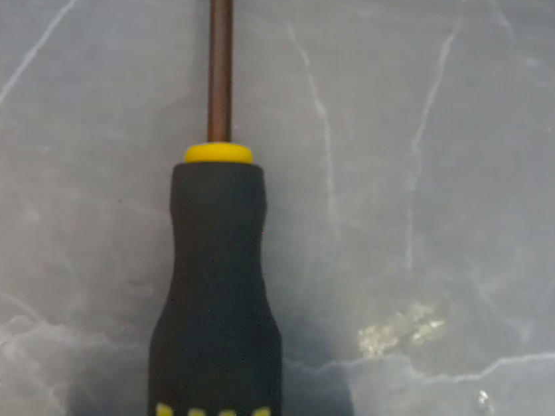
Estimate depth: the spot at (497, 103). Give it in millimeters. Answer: 104 millimeters
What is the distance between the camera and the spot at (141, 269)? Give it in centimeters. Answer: 9.8 centimeters
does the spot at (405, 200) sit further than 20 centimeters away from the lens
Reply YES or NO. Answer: NO
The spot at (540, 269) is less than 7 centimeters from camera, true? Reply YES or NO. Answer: NO
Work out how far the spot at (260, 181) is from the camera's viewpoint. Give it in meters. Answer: 0.087 meters
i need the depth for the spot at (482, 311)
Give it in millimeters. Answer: 105 millimeters
